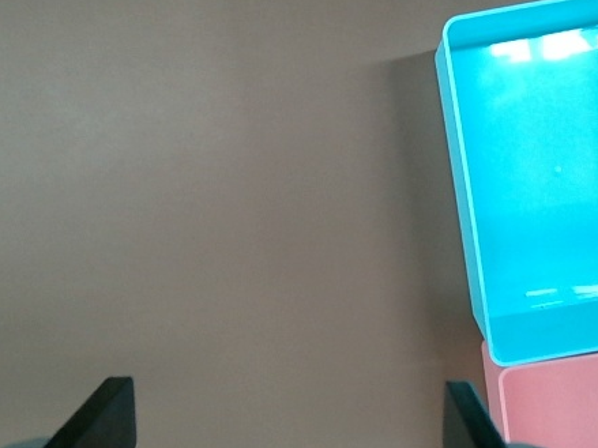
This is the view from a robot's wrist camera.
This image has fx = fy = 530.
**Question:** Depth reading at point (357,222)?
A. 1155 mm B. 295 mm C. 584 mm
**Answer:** C

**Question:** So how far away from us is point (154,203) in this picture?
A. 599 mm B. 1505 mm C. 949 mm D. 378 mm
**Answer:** A

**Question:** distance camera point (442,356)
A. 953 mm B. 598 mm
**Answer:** B

